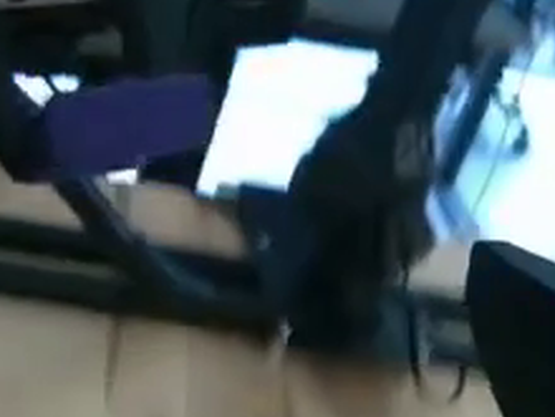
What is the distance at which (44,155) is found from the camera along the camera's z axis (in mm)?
169

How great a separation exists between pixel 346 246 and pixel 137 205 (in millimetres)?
202

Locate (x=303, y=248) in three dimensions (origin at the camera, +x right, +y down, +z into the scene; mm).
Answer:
(19, 30, 651)

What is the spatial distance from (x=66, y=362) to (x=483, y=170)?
8.895ft

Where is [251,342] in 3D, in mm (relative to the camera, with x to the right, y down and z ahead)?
(-21, 97, 613)

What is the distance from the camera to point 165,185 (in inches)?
29.59

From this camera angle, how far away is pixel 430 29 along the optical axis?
0.520 meters

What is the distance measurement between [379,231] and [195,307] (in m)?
0.142

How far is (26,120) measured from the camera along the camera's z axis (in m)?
0.176

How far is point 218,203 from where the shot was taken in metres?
0.747

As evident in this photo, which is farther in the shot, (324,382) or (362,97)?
(324,382)

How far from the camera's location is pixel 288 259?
65.3 cm

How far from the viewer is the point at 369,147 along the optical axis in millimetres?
556

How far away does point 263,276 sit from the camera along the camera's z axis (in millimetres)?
642

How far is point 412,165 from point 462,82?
63mm

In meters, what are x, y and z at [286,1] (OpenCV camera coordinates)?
(0.003, -0.072, 0.281)

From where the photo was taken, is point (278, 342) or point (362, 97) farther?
point (278, 342)

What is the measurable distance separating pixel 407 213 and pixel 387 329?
0.118 meters

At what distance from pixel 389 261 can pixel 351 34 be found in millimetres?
356

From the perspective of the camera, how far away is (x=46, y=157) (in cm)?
16.8
